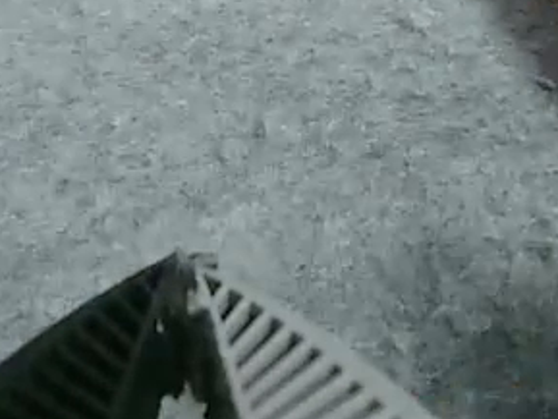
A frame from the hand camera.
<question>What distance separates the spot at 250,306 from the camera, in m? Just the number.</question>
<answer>0.121</answer>
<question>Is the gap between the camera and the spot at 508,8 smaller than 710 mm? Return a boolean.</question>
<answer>true</answer>
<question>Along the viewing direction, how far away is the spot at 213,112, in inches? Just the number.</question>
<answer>12.0</answer>
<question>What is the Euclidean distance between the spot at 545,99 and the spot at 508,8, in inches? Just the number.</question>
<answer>2.2</answer>
